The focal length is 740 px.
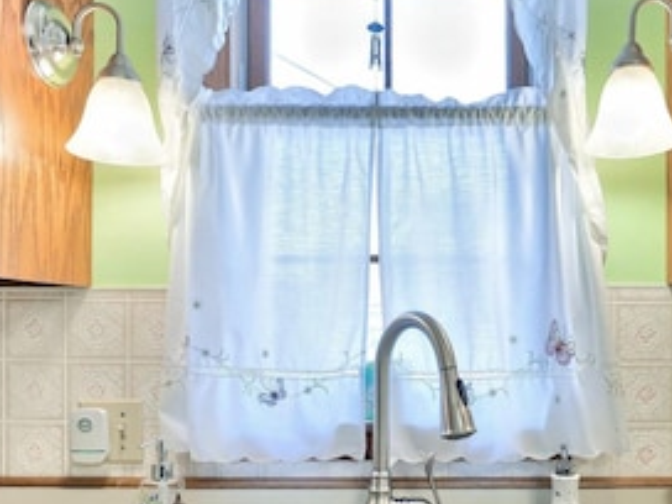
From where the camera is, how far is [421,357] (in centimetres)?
128

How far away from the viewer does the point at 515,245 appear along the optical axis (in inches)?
50.8

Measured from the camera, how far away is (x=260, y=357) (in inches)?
52.2

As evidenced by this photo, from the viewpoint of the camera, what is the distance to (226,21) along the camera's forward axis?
1.40m

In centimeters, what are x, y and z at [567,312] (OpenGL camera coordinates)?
(40, -11, -124)

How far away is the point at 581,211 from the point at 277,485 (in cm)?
73

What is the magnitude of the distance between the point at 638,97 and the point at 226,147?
2.34 ft

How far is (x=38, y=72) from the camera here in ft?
4.37

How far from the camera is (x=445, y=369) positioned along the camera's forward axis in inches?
42.7

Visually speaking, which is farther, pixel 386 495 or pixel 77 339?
pixel 77 339

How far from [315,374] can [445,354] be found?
0.30 m

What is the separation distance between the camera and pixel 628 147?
3.77 ft

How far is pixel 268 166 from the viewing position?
4.53ft

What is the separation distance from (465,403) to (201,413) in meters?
0.49

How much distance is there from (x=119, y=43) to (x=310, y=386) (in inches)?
25.3

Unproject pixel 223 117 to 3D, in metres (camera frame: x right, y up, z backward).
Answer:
(-0.18, 0.23, -1.41)

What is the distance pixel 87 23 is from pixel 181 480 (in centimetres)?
84

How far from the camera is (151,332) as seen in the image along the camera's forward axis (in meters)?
1.42

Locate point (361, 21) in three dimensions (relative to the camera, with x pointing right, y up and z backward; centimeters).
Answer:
(6, 44, -150)
